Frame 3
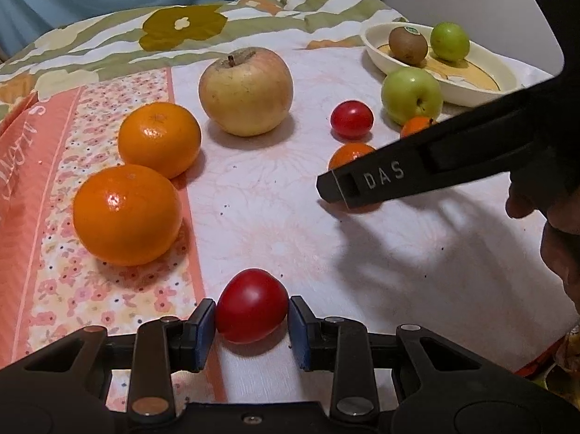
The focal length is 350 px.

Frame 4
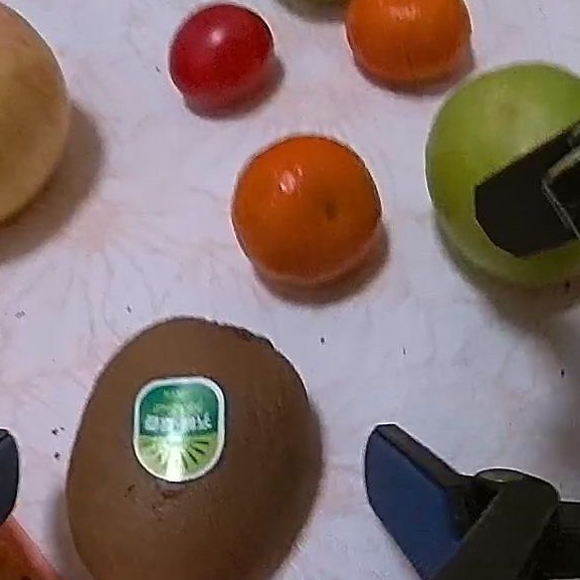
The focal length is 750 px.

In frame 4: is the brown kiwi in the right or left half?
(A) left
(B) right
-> (A)
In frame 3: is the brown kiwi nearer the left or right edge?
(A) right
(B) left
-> (A)
